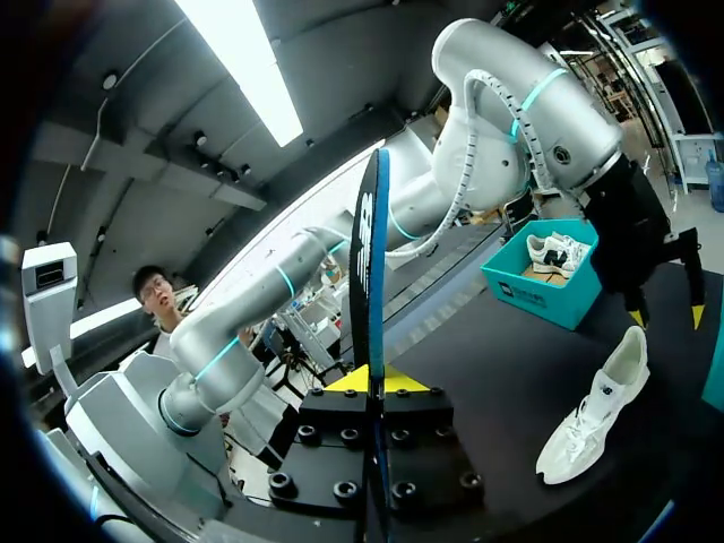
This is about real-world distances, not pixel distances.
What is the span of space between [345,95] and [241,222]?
326.2 centimetres

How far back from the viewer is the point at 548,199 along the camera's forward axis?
284.2 centimetres

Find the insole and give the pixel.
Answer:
[368, 283]

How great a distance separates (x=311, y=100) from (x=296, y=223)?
7.946ft

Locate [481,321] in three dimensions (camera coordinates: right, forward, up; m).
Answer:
(0.349, 0.741, -0.146)

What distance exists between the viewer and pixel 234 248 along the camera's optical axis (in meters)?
4.380

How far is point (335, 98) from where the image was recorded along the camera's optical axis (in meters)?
3.186

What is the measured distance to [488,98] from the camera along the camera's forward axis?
15.3cm

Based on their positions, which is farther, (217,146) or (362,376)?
(217,146)

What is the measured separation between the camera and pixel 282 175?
14.105 feet

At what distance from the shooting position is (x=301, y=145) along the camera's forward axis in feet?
13.056

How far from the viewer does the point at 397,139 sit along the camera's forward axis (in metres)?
4.418

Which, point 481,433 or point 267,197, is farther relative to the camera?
point 267,197

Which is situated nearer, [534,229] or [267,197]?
[534,229]

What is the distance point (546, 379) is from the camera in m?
0.390

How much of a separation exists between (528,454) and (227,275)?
543.2 centimetres

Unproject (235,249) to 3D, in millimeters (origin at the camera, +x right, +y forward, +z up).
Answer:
(-3012, 4385, 621)

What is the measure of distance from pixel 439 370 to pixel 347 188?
4.397 metres
